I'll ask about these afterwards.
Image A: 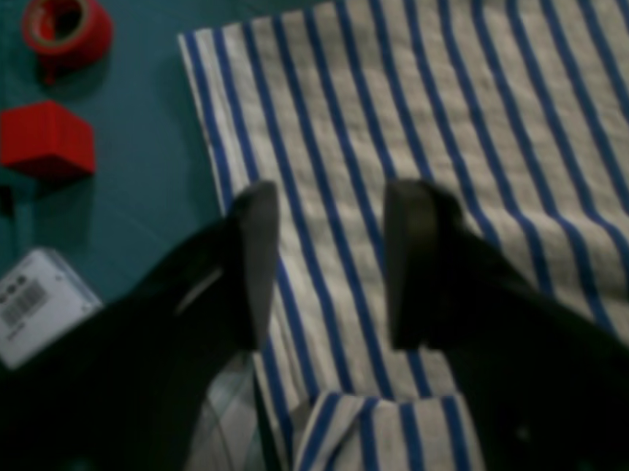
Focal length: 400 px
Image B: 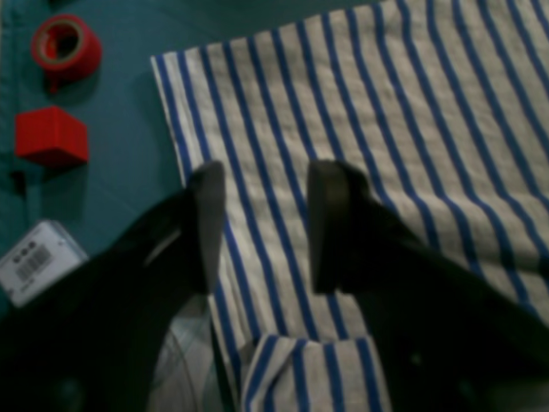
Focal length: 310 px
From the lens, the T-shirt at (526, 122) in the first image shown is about 7.8 in away.
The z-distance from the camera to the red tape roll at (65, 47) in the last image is 10.1 in.
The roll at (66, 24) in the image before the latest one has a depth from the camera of 10.3 in.
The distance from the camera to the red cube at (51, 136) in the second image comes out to 8.1 in.
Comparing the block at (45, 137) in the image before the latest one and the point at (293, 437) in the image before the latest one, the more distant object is the block at (45, 137) in the image before the latest one.
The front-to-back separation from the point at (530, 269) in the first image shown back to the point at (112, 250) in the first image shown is 1.8 in.
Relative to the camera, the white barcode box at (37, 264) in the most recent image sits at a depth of 7.9 in.
